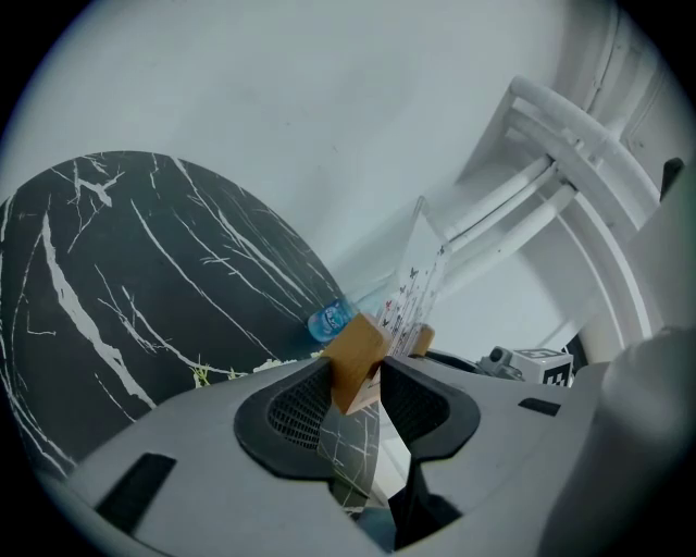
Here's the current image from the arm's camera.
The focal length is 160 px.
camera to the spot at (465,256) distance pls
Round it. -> 24 inches.
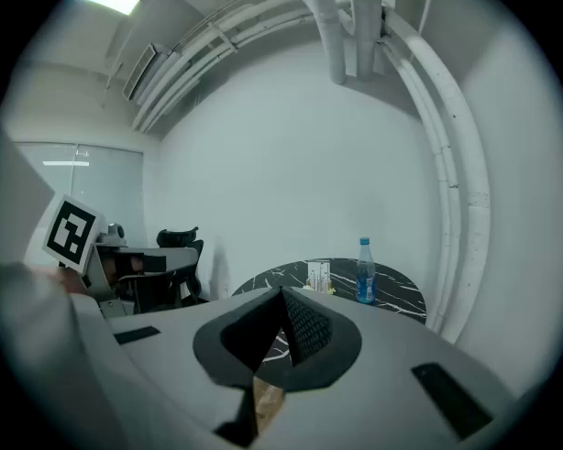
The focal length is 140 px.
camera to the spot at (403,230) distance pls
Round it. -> 27 inches.
